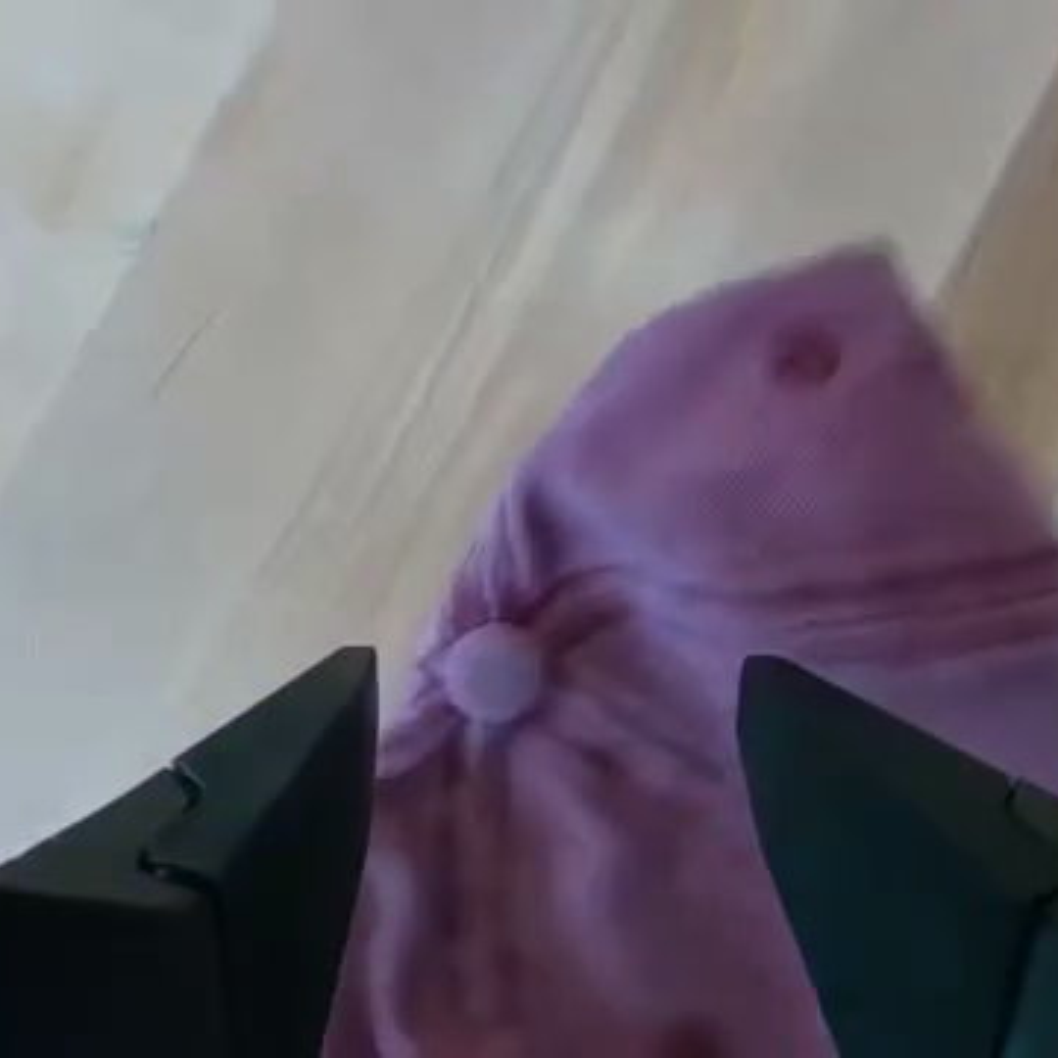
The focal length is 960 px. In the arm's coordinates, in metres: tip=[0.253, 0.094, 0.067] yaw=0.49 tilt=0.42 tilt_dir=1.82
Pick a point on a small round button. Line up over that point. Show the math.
Small round button: at (492, 665)
Going straight down, the gripper lands at: (526, 670)
Offset right in the picture ~ -0.005 m
Offset up in the picture ~ 0.001 m
Picture right, in the arm's axes = (cos(yaw), sin(yaw)) = (cos(0.49), sin(0.49)) = (0.882, 0.471)
Picture up, in the arm's axes = (-sin(yaw), cos(yaw)) = (-0.471, 0.882)
Move = offset right * picture right + offset up * picture up = -0.005 * (0.882, 0.471) + 0.001 * (-0.471, 0.882) = (-0.005, -0.001) m
New position = tip + move = (0.253, 0.094) + (-0.005, -0.001) = (0.248, 0.093) m
Length of the move = sqrt((-0.005)**2 + (-0.001)**2) = 0.005 m
Already lined up (within 0.02 m)? 0.005 < 0.02, so yes
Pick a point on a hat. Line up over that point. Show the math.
Hat: at (718, 562)
Going straight down, the gripper lands at: (526, 670)
Offset right in the picture ~ 0.027 m
Offset up in the picture ~ 0.017 m
Picture right, in the arm's axes = (cos(yaw), sin(yaw)) = (cos(0.49), sin(0.49)) = (0.882, 0.471)
Picture up, in the arm's axes = (-sin(yaw), cos(yaw)) = (-0.471, 0.882)
Move = offset right * picture right + offset up * picture up = 0.027 * (0.882, 0.471) + 0.017 * (-0.471, 0.882) = (0.016, 0.028) m
New position = tip + move = (0.253, 0.094) + (0.016, 0.028) = (0.269, 0.122) m
Length of the move = sqrt(0.016**2 + 0.028**2) = 0.032 m
Already lined up (within 0.02 m)? 0.032 >= 0.02, so no
